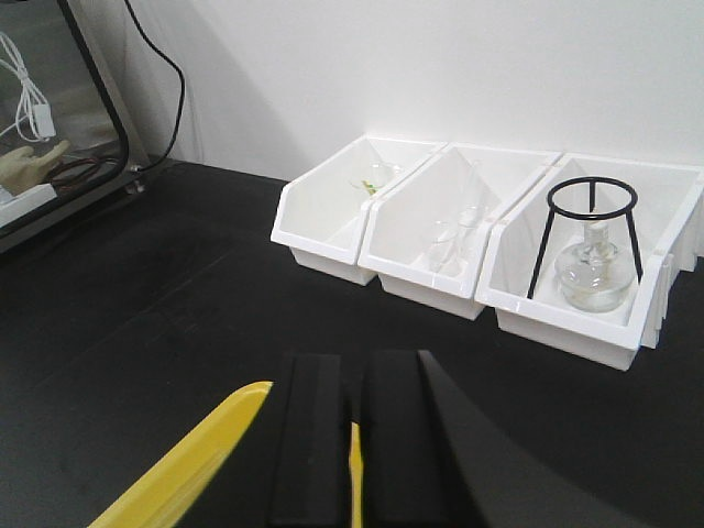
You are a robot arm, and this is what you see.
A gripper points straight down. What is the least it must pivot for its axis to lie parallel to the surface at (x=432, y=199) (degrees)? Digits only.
6

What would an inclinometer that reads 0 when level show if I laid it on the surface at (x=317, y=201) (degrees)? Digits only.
80

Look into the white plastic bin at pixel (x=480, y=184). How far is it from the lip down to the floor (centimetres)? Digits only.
10.5

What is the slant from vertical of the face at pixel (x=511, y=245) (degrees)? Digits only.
9

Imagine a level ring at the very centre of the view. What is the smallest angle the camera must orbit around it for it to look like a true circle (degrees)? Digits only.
56

